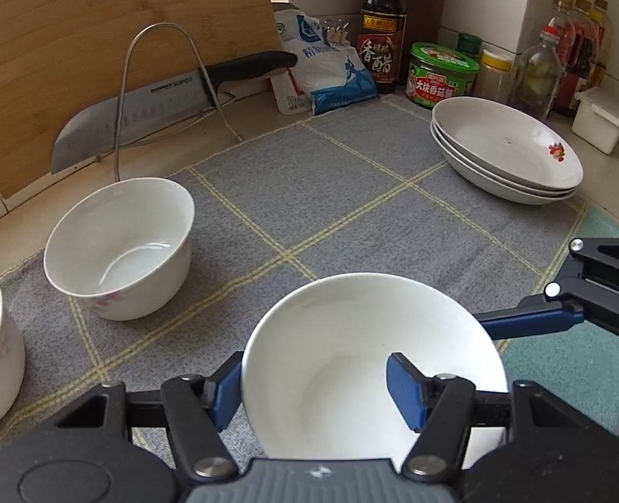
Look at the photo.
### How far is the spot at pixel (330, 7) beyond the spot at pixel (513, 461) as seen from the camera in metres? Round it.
about 0.44m

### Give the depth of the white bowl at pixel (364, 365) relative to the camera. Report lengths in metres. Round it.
about 0.16m

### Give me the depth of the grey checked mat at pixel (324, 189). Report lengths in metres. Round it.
about 0.33m

